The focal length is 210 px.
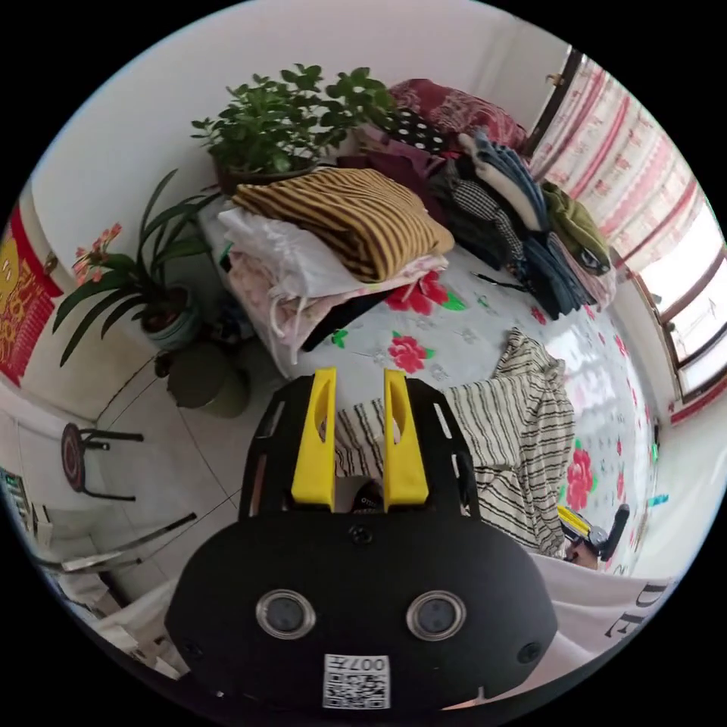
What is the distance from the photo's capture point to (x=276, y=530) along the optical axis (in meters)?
0.04

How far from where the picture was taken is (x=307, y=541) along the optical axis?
43mm

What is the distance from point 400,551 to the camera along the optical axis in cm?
4.2

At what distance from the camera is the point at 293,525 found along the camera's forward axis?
4.6 cm

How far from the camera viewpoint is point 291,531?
0.148 feet

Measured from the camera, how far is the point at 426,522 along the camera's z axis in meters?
0.05

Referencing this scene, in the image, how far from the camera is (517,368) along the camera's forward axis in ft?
1.55

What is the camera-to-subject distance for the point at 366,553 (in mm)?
41
